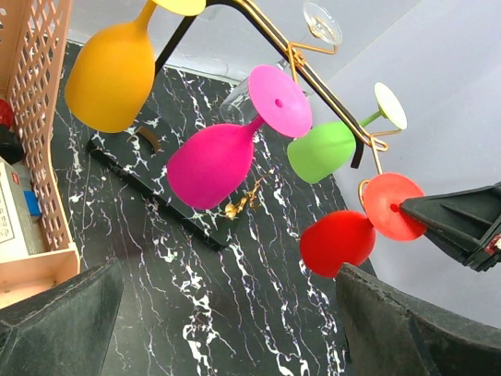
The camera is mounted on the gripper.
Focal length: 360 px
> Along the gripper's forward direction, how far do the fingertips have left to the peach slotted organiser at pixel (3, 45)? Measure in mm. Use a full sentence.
In the gripper's forward direction, the gap from the tips to the peach slotted organiser at pixel (3, 45) measures 331 millimeters.
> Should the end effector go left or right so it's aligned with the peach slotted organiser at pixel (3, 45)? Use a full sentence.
To bring the tool in line with the peach slotted organiser at pixel (3, 45), nudge it left.
